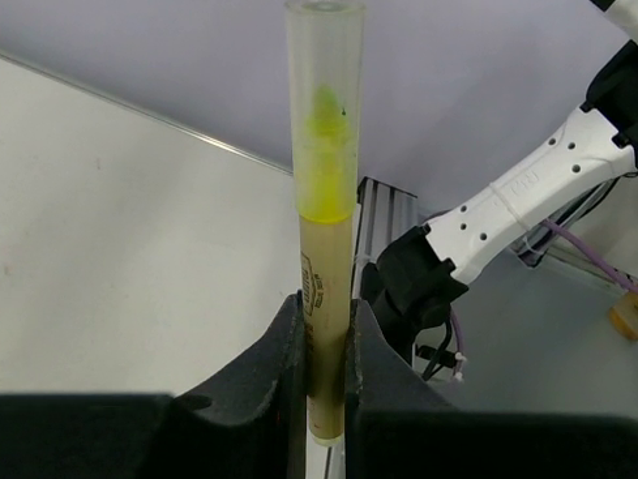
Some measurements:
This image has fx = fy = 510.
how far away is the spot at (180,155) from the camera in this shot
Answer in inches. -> 27.3in
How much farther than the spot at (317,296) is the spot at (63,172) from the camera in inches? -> 19.1in
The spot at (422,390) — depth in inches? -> 3.3in
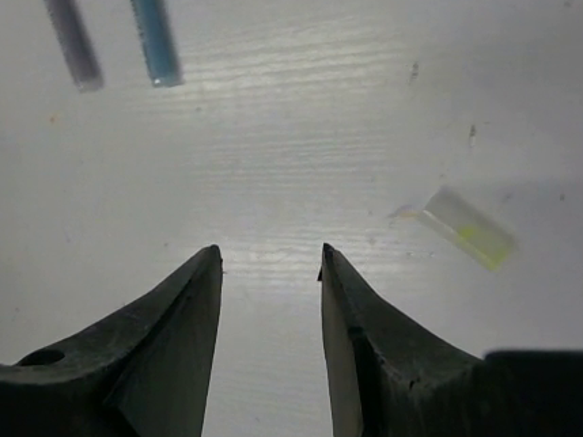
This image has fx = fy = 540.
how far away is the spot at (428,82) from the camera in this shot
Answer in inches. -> 8.9in
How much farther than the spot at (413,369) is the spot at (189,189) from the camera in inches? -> 8.6in
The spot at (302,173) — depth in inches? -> 10.2in
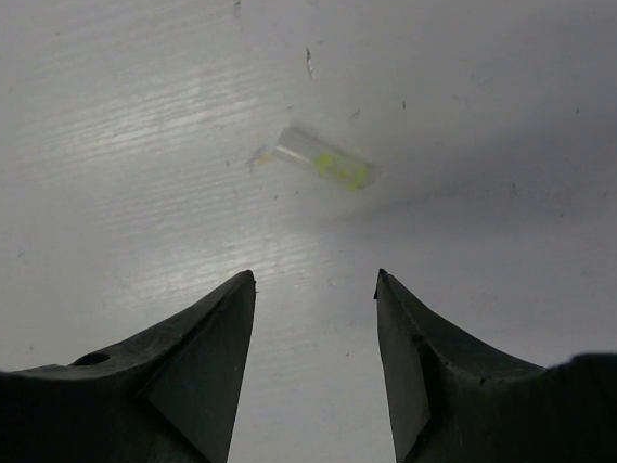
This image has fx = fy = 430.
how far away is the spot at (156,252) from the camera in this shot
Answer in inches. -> 8.4in
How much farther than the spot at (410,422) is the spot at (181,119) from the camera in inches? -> 4.2in
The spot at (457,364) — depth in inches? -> 2.8in
